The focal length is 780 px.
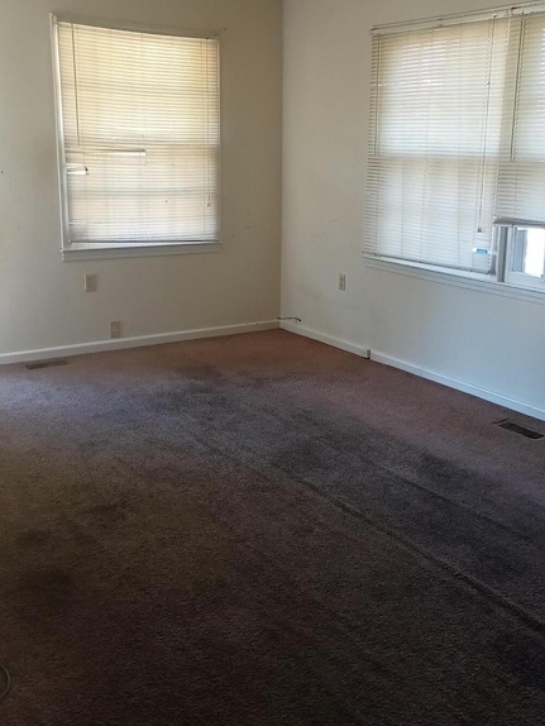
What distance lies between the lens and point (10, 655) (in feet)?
7.46

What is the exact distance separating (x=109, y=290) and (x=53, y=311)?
1.31 feet

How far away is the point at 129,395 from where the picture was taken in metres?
4.50

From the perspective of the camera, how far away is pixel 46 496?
324 centimetres

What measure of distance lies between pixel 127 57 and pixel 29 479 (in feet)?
9.80

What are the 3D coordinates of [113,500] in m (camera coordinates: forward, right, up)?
(3.22, -0.64, -0.55)

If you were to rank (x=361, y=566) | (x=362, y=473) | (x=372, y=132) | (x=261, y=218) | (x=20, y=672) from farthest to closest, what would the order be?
(x=261, y=218) > (x=372, y=132) > (x=362, y=473) > (x=361, y=566) > (x=20, y=672)

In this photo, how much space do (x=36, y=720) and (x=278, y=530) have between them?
116cm

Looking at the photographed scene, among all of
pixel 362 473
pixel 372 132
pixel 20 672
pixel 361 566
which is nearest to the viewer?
pixel 20 672

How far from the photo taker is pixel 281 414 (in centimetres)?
421

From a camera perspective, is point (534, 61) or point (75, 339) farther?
point (75, 339)

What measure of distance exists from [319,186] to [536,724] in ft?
13.6

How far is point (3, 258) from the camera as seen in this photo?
4.92 metres

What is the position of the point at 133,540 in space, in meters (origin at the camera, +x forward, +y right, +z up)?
(2.91, -0.51, -0.65)

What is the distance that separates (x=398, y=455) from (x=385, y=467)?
161 millimetres

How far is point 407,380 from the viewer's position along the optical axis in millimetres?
4852

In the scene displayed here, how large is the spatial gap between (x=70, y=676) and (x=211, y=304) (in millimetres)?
3829

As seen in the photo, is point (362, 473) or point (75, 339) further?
point (75, 339)

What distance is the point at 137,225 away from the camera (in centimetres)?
534

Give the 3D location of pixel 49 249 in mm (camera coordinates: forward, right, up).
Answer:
(5062, -1436, 736)

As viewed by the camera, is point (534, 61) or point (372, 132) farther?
point (372, 132)

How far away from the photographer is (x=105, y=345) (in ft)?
17.7

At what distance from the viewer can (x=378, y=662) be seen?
7.31ft
